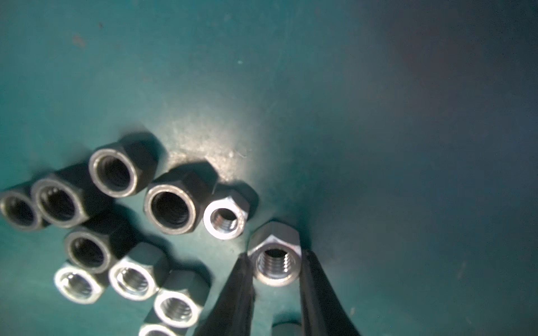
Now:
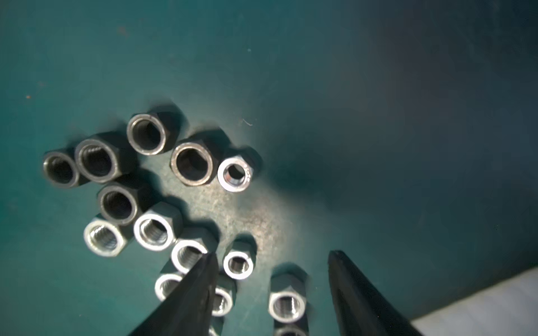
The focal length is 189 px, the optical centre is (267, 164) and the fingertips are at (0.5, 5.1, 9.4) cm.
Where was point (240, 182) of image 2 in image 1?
[232, 228]
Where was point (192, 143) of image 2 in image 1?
[168, 185]
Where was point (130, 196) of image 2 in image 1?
[100, 244]
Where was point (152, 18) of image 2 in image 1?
[113, 22]
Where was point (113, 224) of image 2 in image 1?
[86, 272]
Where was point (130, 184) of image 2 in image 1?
[101, 227]
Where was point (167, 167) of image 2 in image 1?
[141, 211]
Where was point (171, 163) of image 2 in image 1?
[144, 208]
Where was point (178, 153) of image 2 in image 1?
[151, 197]
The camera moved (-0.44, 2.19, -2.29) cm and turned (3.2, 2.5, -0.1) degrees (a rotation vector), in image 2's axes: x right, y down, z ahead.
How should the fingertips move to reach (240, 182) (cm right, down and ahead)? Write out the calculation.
In image 1: (232, 228)
Lens distortion: small
Without the rotation = (232, 228) rotated by (-3.2, -2.5, 0.1) degrees = (222, 241)
Shift in y = 241 - 182 = 59 px
Pixels from centre = 241 - 164 = 77 px
Depth = (focal length · move down - pixels from centre · move ahead) / shift = (189 · 2.19 - 77 · (-2.29)) / 59 = (413.91 - (-176.33)) / 59 = 590.24 / 59 = 10.0 cm
Right of the camera = (x - centre x) · depth / focal length = (240 - 267) · 10.0 / 189 = -1.4 cm
Down from the camera = (y - centre y) · depth / focal length = (182 - 164) · 10.0 / 189 = 1.0 cm
From the fingertips = (right, down, depth) - fingertips = (-1.4, 1.0, 10.0) - (0.5, 5.1, 9.4) = (-1.9, -4.1, 0.6) cm
Between the fingers? no
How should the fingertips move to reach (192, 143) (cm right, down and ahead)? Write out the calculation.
In image 1: (168, 185)
Lens distortion: small
Without the rotation = (168, 185) rotated by (-3.2, -2.5, 0.1) degrees = (156, 196)
Shift in y = 196 - 143 = 53 px
Pixels from centre = 196 - 164 = 32 px
Depth = (focal length · move down - pixels from centre · move ahead) / shift = (189 · 2.19 - 32 · (-2.29)) / 53 = (413.91 - (-73.28)) / 53 = 487.19 / 53 = 9.2 cm
Right of the camera = (x - centre x) · depth / focal length = (192 - 267) · 9.2 / 189 = -3.7 cm
Down from the camera = (y - centre y) · depth / focal length = (143 - 164) · 9.2 / 189 = -1.0 cm
From the fingertips = (right, down, depth) - fingertips = (-3.7, -1.0, 9.2) - (0.5, 5.1, 9.4) = (-4.2, -6.1, -0.2) cm
Between the fingers? no
